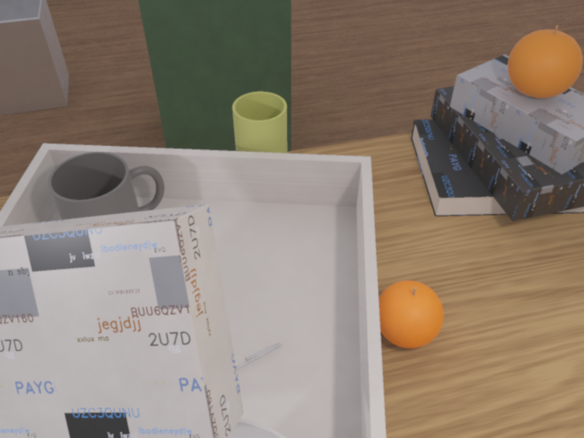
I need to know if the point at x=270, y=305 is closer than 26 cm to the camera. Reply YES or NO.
NO.
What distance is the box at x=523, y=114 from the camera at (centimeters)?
The box at x=523, y=114 sits about 65.7 cm away.
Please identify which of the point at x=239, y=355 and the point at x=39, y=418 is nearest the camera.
That would be the point at x=39, y=418.
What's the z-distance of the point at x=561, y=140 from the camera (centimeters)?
Maybe 63.0 cm.
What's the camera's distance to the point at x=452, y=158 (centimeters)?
About 74.5 cm.
